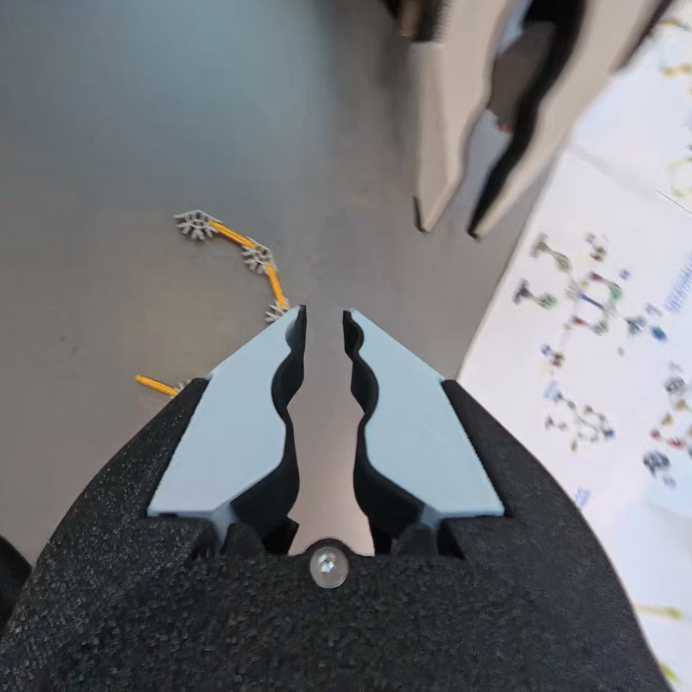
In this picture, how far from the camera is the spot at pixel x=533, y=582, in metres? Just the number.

0.05

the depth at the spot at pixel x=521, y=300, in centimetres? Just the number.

23

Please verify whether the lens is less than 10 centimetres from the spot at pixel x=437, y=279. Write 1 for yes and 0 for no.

0

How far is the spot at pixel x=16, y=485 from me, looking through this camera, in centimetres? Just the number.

17

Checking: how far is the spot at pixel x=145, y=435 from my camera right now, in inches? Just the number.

3

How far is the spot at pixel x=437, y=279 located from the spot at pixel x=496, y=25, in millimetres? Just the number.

120

